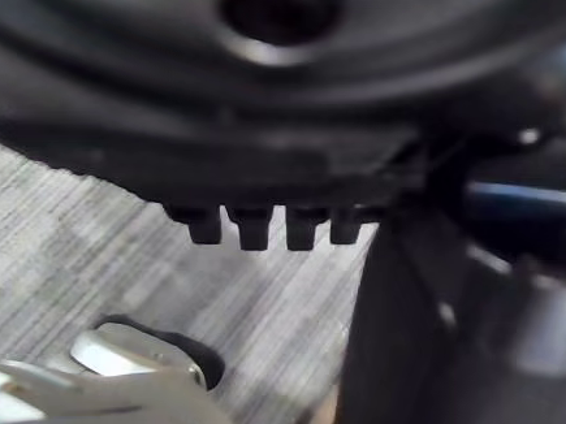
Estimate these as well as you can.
Straight-line distance, the surface at x=51, y=234 to the surface at x=414, y=354: 60.4 cm.
From the look of it, the surface at x=108, y=0 is 4.1 cm from the camera.
Relative to the camera, the surface at x=51, y=234 sits at a depth of 54.4 cm.
